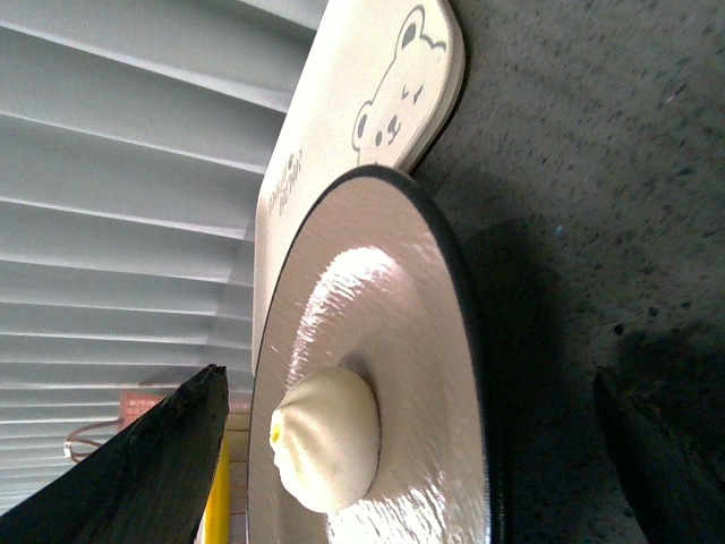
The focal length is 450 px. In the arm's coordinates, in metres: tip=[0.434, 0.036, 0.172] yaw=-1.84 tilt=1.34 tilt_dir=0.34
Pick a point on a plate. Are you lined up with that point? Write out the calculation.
Plate: at (374, 299)
Spot straight below the gripper: (461, 384)
Gap right in the image ≈ -0.081 m
Gap up in the image ≈ 0.050 m
Image right, in the arm's axes = (cos(yaw), sin(yaw)) = (cos(-1.84), sin(-1.84)) = (-0.266, -0.964)
Image up, in the arm's axes = (-sin(yaw), cos(yaw)) = (0.964, -0.266)
Move = gap right · image right + gap up · image up = -0.081 · (-0.266, -0.964) + 0.050 · (0.964, -0.266) = (0.070, 0.065) m
Target = tip + move = (0.434, 0.036) + (0.070, 0.065) = (0.504, 0.101) m
Length of the move = √(0.070² + 0.065²) = 0.096 m
Lined up (within 0.02 m)? 0.096 ≥ 0.02, so no
